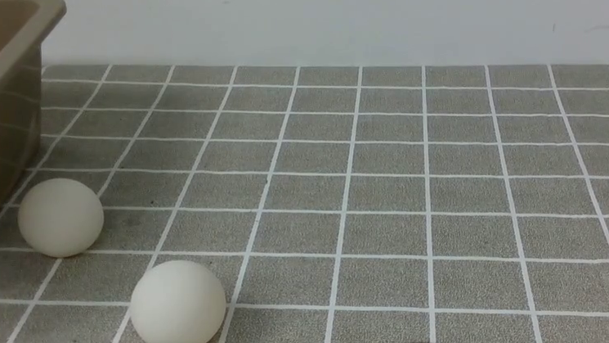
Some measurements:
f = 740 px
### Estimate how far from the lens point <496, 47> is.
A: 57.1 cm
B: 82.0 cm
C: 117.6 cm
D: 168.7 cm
A

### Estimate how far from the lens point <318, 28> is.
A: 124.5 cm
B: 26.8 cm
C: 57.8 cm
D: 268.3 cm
C

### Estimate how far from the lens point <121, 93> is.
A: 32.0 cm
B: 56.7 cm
B

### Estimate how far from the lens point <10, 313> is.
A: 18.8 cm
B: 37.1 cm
B

